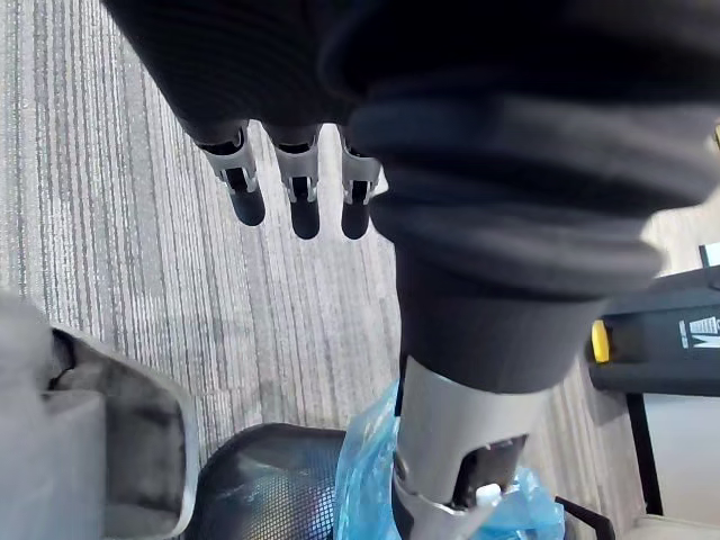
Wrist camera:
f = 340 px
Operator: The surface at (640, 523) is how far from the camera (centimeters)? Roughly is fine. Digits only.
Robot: 76
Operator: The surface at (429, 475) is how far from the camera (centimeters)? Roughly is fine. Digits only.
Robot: 8
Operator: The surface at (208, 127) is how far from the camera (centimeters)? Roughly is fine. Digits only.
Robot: 10
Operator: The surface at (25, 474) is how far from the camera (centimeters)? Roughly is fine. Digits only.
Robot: 17
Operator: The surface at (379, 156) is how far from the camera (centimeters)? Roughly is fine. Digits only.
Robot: 6
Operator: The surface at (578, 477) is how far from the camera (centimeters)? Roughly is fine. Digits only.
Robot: 68
